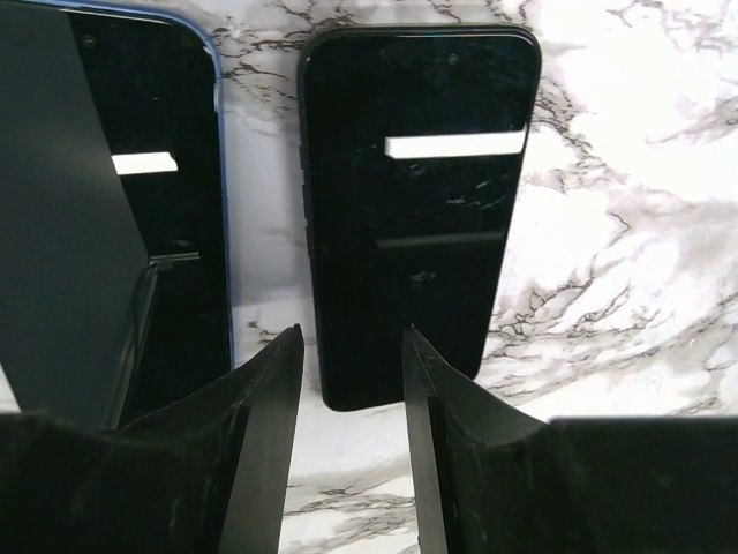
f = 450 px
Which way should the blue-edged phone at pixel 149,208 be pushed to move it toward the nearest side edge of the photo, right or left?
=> left
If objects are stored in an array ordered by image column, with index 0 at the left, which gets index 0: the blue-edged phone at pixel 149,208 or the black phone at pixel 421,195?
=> the blue-edged phone
